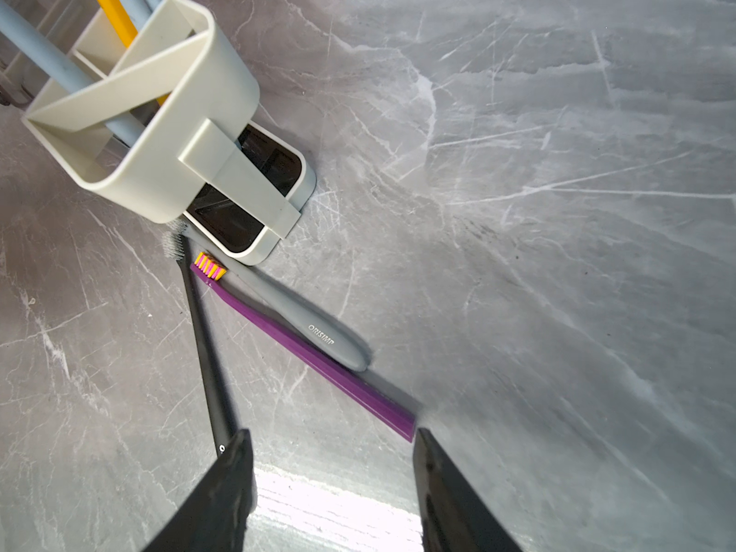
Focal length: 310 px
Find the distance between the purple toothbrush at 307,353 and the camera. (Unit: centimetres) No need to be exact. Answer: 18 cm
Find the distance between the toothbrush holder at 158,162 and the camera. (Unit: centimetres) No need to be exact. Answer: 11 cm
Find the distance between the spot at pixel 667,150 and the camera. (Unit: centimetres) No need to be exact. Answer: 18 cm
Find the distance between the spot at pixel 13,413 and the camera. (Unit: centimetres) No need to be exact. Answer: 23 cm
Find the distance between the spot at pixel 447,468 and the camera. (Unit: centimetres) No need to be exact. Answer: 8 cm
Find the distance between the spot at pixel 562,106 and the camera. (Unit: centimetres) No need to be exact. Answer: 20 cm
